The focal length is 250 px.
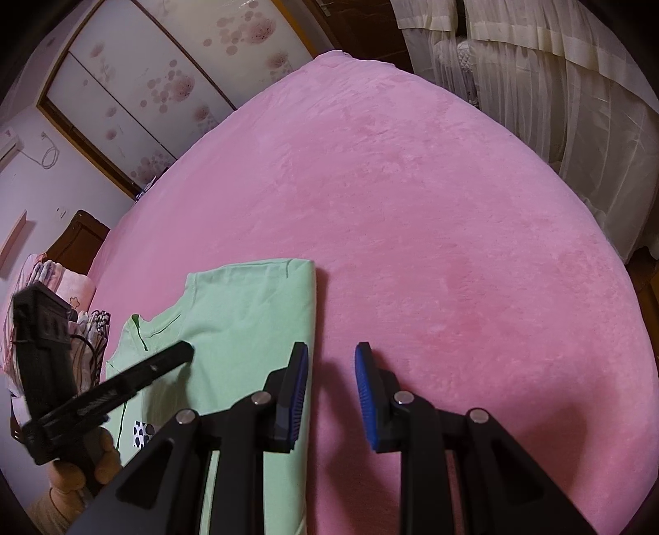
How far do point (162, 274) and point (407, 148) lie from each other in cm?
36.4

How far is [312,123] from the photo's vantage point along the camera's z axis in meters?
0.291

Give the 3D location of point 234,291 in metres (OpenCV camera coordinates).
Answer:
(-0.078, 0.006, 0.193)

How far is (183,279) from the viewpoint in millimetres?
269

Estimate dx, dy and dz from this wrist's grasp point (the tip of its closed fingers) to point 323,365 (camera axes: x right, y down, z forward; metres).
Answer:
(-0.005, 0.008, 0.003)

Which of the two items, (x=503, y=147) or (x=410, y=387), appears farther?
(x=503, y=147)

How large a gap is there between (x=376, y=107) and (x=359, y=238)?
0.604 feet

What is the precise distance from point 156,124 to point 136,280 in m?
1.825

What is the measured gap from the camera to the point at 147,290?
33.7cm

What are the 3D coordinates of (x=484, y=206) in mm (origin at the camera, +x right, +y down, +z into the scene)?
(92, -46, 127)

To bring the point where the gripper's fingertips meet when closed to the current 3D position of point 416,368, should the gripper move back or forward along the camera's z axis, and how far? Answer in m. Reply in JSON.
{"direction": "back", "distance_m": 0.020}

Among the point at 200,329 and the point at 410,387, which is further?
the point at 200,329

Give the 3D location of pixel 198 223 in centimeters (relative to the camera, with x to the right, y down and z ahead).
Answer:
(-19.5, -8.9, 32.9)

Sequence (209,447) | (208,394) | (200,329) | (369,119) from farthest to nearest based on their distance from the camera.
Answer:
(369,119)
(200,329)
(208,394)
(209,447)

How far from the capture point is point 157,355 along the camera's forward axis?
0.533ft

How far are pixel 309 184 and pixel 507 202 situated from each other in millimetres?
165

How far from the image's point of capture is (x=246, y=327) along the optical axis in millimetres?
169

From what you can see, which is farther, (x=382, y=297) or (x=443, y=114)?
(x=443, y=114)

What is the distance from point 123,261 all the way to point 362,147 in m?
0.818

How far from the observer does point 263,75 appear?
124.5 centimetres

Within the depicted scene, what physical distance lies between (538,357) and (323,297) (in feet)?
0.407

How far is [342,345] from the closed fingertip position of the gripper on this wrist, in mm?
7

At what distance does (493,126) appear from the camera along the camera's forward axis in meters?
0.152

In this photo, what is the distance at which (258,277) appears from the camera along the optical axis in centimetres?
18.4

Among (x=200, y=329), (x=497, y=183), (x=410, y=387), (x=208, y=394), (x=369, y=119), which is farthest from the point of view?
(x=369, y=119)

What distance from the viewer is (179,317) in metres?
0.227

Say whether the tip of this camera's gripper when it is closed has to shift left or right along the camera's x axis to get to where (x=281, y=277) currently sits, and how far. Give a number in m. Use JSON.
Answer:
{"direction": "left", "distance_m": 0.034}
